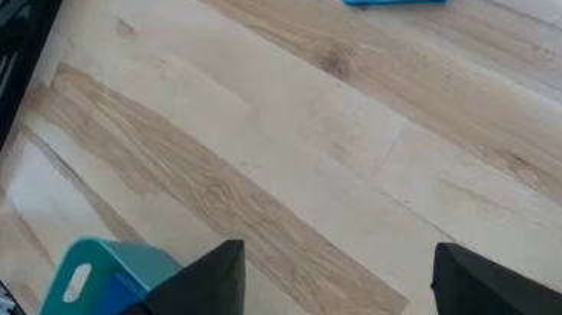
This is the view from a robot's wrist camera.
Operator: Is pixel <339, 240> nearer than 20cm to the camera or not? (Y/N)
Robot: N
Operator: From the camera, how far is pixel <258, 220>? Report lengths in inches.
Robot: 13.2in
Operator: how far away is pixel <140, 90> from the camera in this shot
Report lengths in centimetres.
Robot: 40.8cm
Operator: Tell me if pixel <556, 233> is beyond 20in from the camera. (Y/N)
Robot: N
